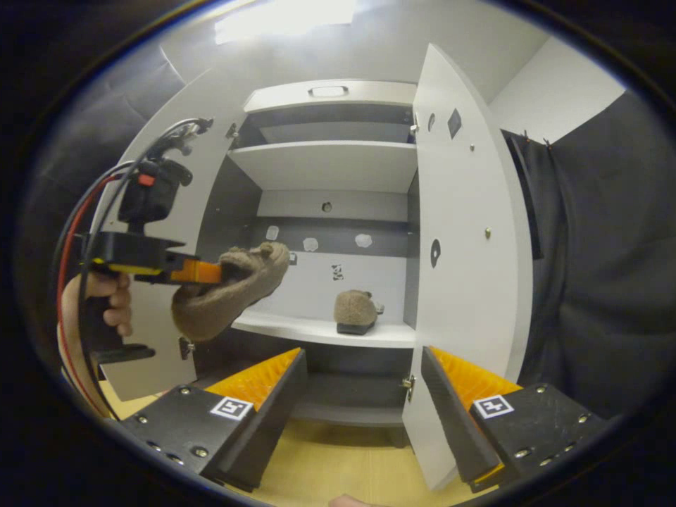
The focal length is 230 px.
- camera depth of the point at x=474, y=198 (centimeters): 16.8
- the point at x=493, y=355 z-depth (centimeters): 11.2
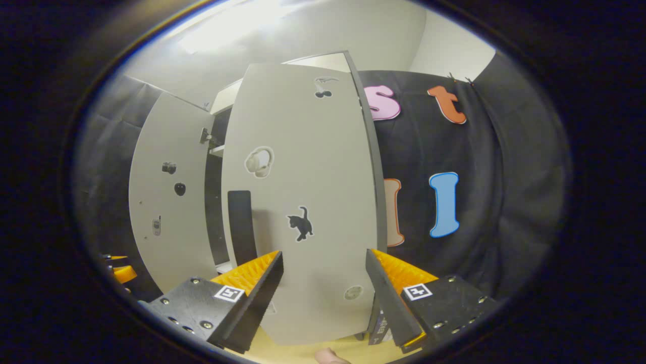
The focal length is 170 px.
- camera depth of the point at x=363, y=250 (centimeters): 26.3
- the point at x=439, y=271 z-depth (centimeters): 52.1
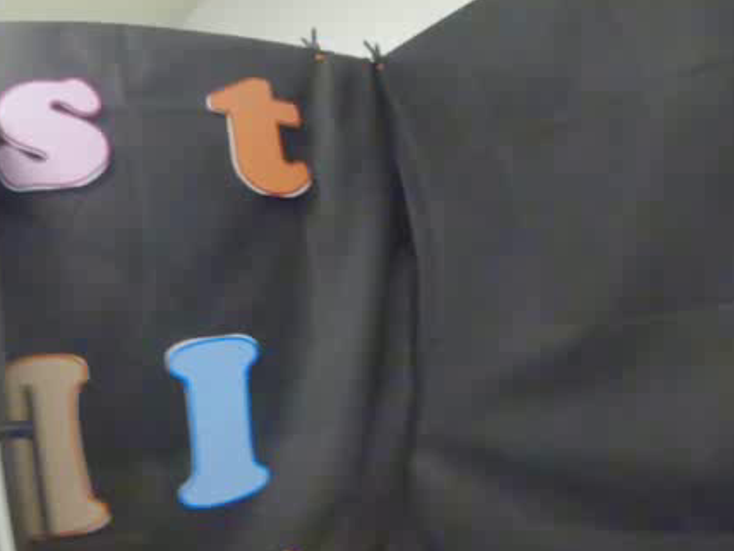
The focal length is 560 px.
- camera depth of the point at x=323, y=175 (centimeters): 102.8
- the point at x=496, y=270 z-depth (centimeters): 97.9
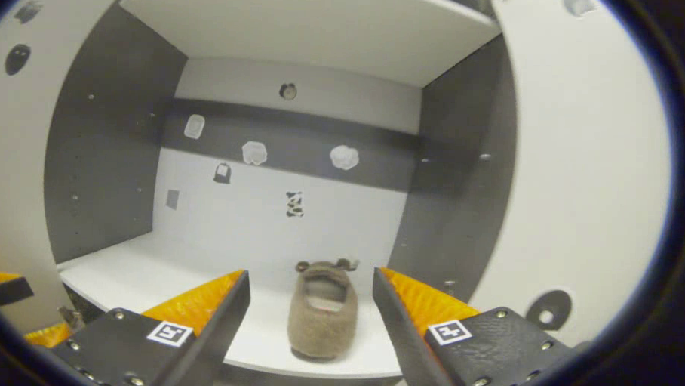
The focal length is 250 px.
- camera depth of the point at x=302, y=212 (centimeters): 42.1
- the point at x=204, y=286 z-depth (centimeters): 10.9
